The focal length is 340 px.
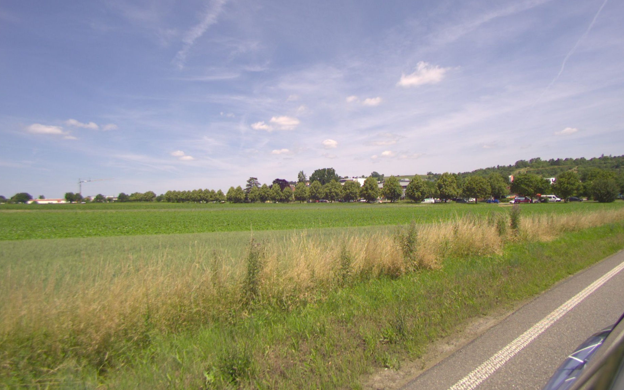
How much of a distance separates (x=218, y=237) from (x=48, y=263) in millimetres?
7099

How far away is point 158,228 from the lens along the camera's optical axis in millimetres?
22685

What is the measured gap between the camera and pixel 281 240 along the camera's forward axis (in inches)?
577

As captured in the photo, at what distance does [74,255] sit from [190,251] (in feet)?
11.4

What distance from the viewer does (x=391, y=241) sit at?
8.01 m

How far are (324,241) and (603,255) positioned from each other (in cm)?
802

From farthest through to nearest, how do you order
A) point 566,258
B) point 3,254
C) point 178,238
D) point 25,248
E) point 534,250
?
point 178,238 > point 25,248 > point 3,254 > point 534,250 > point 566,258

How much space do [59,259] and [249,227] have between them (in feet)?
49.2

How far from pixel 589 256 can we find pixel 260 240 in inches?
430

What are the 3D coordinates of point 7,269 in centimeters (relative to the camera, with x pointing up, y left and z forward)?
(-175, 741, 813)

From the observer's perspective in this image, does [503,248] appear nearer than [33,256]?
Yes

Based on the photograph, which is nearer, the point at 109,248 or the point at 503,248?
the point at 503,248

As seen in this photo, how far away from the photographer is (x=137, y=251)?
36.9ft

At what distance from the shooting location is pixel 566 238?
32.7ft

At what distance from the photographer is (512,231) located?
373 inches

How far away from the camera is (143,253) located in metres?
10.4

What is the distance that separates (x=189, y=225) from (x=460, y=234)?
2273 cm

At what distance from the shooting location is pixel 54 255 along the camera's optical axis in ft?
35.7

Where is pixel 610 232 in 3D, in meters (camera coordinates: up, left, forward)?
(-1.28, -10.55, 11.92)

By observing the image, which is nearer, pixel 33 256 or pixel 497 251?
pixel 497 251

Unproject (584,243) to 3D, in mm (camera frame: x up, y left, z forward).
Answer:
(-1324, -7769, 9622)

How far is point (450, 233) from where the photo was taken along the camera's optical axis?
868cm

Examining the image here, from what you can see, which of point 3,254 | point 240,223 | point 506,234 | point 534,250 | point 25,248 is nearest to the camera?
point 534,250
